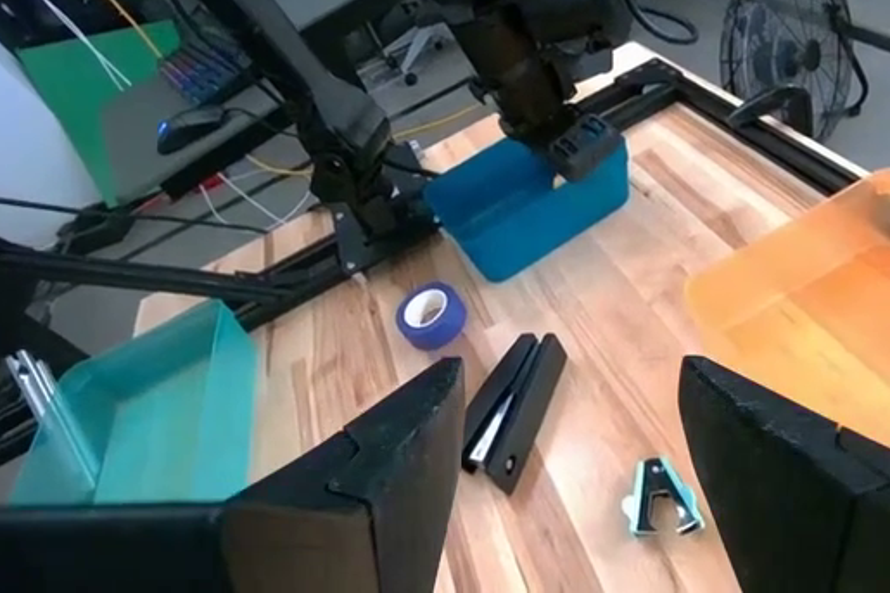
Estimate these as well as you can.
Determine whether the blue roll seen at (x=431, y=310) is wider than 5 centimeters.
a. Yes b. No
a
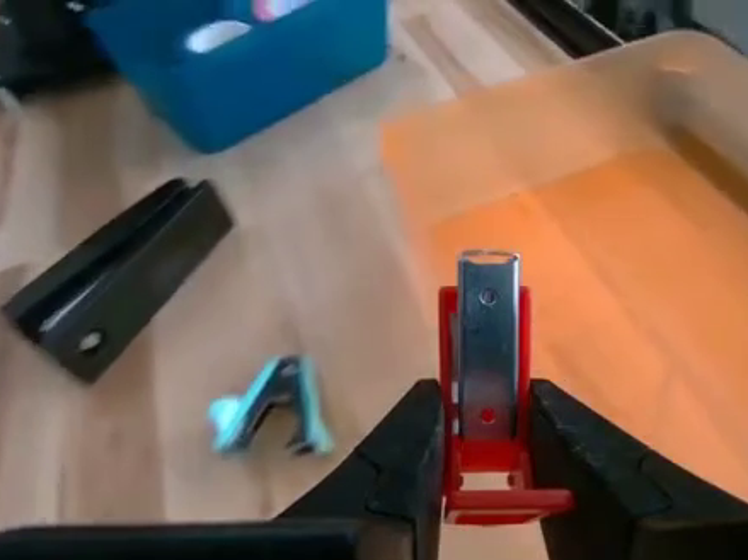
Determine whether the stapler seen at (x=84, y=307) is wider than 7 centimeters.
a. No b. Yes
a
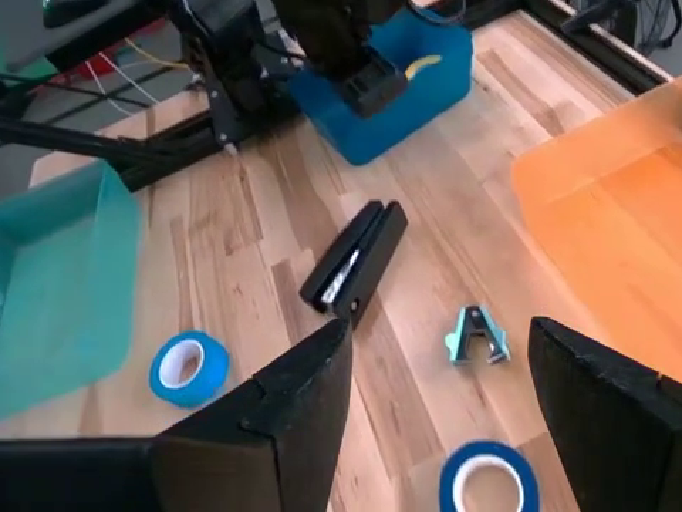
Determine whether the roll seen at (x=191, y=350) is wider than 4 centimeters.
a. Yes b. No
a
